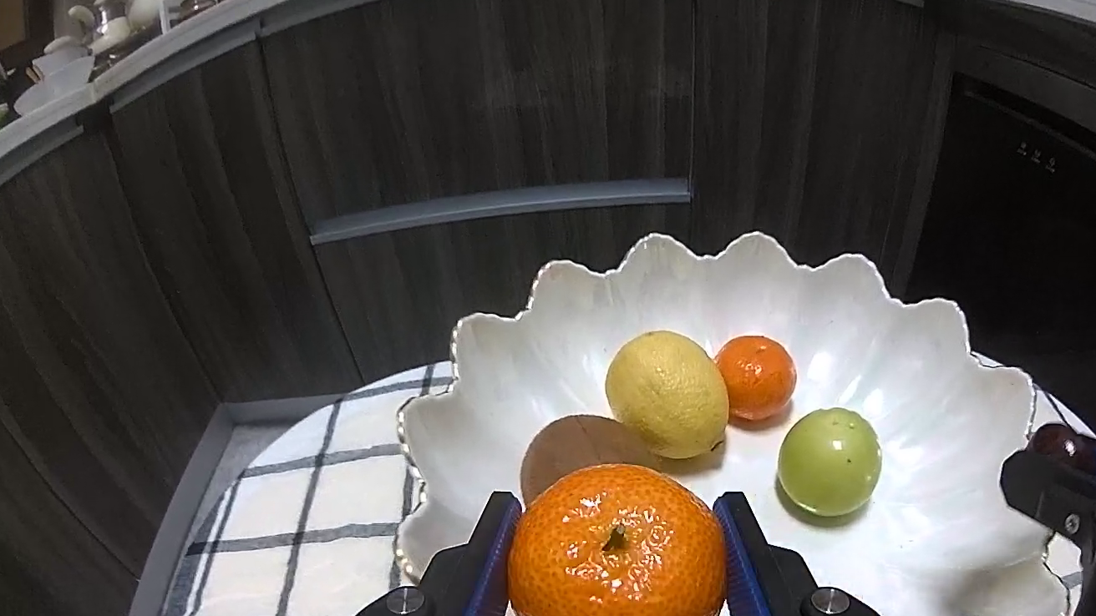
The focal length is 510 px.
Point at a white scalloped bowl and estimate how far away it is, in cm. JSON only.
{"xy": [936, 550], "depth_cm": 19.5}
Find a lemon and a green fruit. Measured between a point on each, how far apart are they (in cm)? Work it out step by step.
Lemon: pixel (662, 384), depth ≈ 22.3 cm
Green fruit: pixel (829, 471), depth ≈ 20.2 cm
Gap across the image ≈ 7.9 cm
Depth gap = 22.3 - 20.2 = 2.1 cm
Distance = sqrt(gap across the image^2 + depth gap^2) = sqrt(7.9^2 + 2.1^2) = 8.2 cm
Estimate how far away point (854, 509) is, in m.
0.213
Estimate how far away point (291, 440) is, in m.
0.277
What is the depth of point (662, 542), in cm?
9.2
